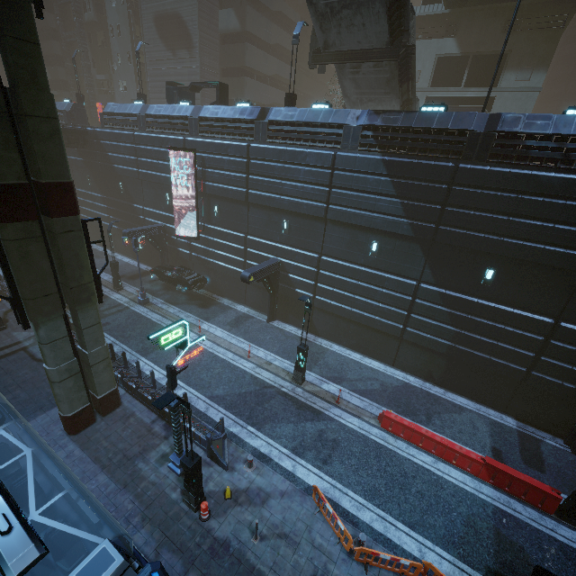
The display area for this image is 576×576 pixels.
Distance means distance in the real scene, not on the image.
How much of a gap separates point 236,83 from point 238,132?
1917cm

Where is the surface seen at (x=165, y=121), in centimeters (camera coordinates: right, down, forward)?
(-956, -1293, 2242)

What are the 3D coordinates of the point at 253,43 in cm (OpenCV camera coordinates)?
(-397, -2800, 3300)

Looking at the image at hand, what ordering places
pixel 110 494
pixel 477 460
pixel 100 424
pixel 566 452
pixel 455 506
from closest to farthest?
pixel 110 494 → pixel 455 506 → pixel 477 460 → pixel 100 424 → pixel 566 452

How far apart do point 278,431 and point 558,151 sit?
55.4 feet

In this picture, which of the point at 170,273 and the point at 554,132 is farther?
the point at 170,273

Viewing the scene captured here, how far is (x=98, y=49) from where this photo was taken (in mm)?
42469

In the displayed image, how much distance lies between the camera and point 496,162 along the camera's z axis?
43.6 feet

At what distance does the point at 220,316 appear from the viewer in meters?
21.8

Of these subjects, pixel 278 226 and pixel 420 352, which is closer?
pixel 420 352

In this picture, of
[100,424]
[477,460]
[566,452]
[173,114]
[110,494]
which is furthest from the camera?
[173,114]

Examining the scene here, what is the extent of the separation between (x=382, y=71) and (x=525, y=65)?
16.0m

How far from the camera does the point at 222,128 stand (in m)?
19.8

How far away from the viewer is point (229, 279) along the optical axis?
77.6ft

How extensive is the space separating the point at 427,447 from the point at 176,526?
421 inches

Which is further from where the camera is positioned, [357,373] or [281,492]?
[357,373]

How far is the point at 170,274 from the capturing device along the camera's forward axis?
79.8 feet

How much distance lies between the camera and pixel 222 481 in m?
11.2

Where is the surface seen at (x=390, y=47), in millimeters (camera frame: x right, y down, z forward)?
(5534, -13042, 15602)

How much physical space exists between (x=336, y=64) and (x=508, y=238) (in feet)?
51.2

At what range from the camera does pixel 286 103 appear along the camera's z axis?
1905 cm

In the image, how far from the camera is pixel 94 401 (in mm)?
13109

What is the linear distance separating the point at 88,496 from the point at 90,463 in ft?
17.7
